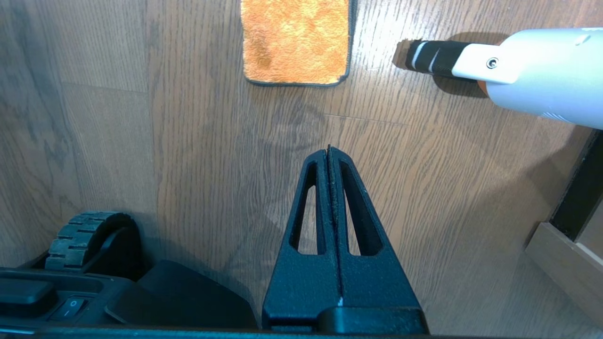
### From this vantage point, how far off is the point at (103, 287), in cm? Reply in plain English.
The camera is separated from the point at (103, 287) by 33.3 centimeters.

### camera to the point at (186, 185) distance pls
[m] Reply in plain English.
The distance between the lens and the point at (186, 185) is 0.481 meters.

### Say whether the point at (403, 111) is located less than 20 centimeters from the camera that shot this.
no

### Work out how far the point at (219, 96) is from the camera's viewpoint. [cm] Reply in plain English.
Measured from the camera, the point at (219, 96) is 42.7 centimeters away.

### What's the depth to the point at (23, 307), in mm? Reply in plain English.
The camera sees the point at (23, 307) at a depth of 303 millimeters.

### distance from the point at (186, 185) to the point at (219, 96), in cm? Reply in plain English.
Straight-line distance, the point at (186, 185) to the point at (219, 96): 15.5 centimeters.

